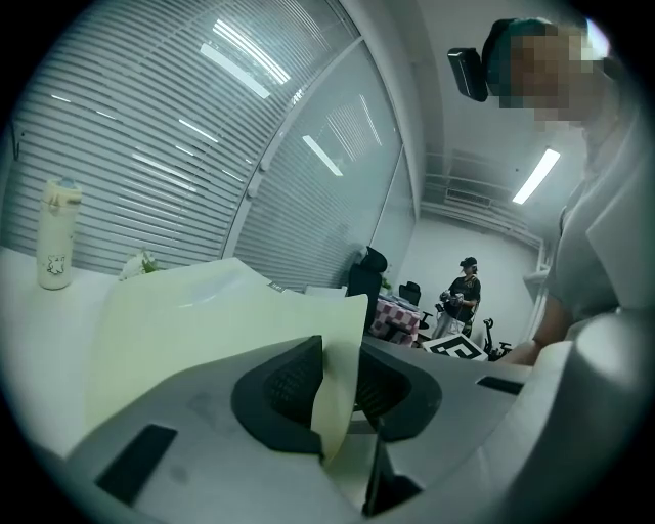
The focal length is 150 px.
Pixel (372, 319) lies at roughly 1.30 metres from the camera.
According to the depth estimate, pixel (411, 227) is 2.97 metres from the camera.
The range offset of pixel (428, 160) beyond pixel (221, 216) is 2.01 metres.
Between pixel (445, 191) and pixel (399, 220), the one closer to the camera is pixel (399, 220).
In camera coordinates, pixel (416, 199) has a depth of 2.48 metres.
